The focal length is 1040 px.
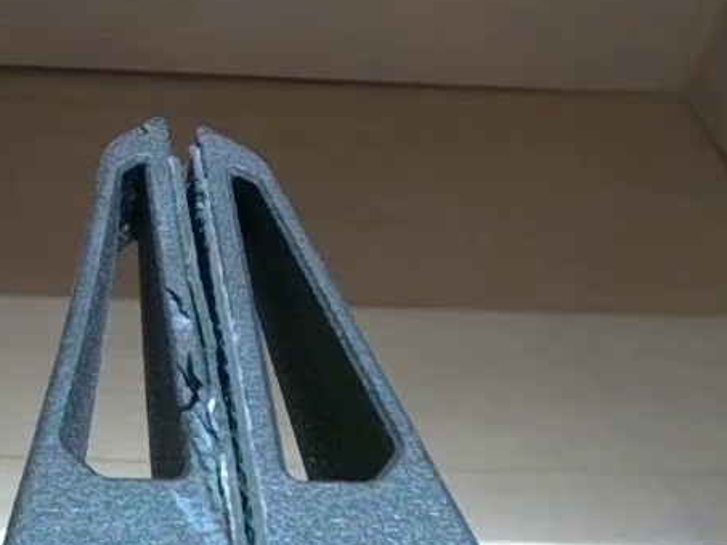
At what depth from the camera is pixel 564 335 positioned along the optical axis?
43.68 inches

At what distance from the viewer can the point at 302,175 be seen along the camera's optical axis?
119.0 cm

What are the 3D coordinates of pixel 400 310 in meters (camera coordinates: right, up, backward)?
(0.032, -0.036, -1.088)

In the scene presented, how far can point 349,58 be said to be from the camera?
4.320 ft

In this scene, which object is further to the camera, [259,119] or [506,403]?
[259,119]

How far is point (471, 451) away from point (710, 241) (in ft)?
1.41

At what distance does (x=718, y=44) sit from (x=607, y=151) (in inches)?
7.73

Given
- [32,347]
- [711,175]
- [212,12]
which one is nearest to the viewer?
[32,347]

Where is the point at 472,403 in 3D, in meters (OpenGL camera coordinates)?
(0.094, -0.119, -1.025)

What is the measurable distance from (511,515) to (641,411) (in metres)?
0.19

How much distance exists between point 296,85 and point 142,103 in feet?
0.71

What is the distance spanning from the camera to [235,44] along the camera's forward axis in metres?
1.27

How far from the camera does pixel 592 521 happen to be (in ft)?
3.16

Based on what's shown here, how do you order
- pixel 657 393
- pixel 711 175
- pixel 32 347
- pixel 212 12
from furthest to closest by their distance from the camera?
pixel 711 175 → pixel 212 12 → pixel 657 393 → pixel 32 347

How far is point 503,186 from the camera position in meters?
1.26

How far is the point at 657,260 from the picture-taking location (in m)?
1.22

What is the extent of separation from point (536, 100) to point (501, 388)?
1.591ft

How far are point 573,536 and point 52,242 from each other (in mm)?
555

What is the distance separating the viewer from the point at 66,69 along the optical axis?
1.25 metres

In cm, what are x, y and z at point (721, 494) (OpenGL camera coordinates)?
(29.7, -18.9, -101.3)

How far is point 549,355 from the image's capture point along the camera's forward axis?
3.569ft

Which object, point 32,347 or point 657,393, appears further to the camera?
point 657,393
